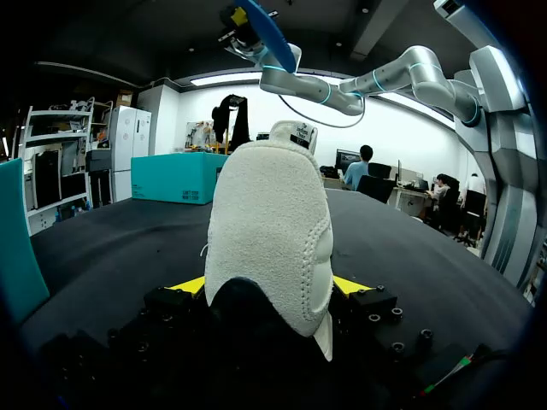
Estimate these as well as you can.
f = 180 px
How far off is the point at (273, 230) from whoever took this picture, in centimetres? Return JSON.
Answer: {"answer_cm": 6.4}
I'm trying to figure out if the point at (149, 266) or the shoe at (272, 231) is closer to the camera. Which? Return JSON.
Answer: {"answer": "shoe at (272, 231)"}
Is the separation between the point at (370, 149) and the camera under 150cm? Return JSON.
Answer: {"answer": false}
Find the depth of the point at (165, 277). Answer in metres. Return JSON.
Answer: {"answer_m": 0.155}
